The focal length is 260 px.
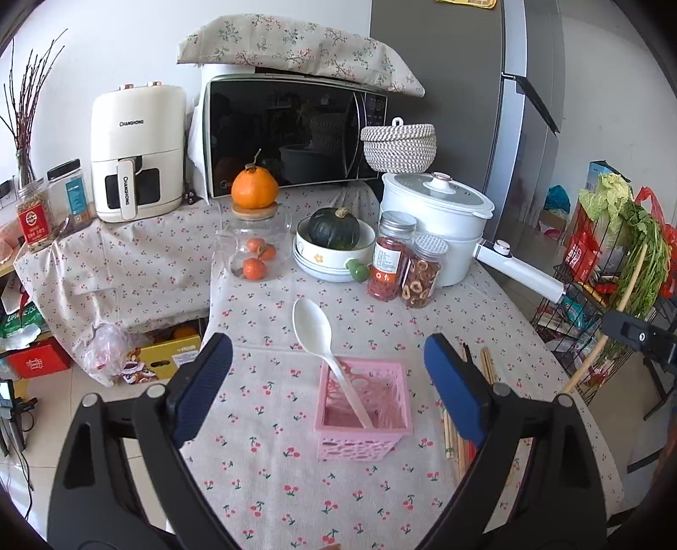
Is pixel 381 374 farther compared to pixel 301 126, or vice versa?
pixel 301 126

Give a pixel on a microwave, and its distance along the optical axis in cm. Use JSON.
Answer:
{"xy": [292, 131], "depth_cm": 50.2}

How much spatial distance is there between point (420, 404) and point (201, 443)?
0.263 metres

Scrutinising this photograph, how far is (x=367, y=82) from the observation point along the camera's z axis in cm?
49.3

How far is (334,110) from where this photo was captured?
1.706ft

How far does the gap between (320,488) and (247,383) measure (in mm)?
156

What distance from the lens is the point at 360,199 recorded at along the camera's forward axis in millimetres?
739

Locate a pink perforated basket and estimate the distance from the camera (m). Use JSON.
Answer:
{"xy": [360, 449], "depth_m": 0.194}

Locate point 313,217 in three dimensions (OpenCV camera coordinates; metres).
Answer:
(-0.025, -0.090, 0.474)

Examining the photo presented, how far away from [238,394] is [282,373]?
6.4cm

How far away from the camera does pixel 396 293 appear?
1.471 feet

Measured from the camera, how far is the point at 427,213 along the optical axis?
1.311 ft

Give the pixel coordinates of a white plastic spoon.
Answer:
(313, 326)

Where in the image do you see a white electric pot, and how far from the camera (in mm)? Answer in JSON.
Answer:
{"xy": [436, 220], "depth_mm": 397}

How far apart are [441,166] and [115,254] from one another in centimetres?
87.7

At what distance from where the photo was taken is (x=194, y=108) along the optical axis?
464 mm

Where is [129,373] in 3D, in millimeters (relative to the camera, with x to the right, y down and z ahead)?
(-513, 280, 488)

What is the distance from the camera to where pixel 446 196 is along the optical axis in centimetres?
42.9

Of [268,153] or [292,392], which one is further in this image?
[268,153]

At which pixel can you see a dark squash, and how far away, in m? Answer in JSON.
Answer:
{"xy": [334, 229], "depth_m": 0.451}

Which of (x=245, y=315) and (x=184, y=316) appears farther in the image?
(x=184, y=316)

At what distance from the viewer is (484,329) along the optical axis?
0.391m
